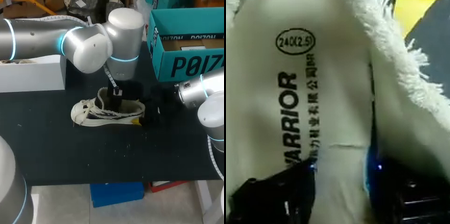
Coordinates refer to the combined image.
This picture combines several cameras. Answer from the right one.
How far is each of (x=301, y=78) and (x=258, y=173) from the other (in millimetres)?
51

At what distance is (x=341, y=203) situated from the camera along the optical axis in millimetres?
102

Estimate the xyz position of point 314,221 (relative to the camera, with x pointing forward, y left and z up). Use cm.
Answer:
(10.0, 1.2, -5.5)

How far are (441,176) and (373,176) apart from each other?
0.03 m

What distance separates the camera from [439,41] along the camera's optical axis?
116 mm

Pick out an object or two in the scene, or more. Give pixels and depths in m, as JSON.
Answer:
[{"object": "insole", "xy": [308, 110], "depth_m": 0.106}]

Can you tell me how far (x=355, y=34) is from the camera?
9.8cm

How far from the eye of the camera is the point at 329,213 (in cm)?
10.1

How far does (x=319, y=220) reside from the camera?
0.10m

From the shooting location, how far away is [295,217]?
0.08m

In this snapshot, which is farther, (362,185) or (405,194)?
(362,185)

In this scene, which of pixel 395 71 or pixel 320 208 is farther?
pixel 320 208

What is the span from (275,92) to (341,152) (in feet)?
0.14

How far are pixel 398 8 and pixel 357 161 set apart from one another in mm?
73

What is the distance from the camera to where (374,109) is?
0.345 feet

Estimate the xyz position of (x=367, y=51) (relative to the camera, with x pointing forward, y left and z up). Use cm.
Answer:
(10.0, -1.4, 2.8)

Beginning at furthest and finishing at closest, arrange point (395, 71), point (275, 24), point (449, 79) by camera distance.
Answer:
point (449, 79), point (275, 24), point (395, 71)

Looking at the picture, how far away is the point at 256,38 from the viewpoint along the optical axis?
96mm
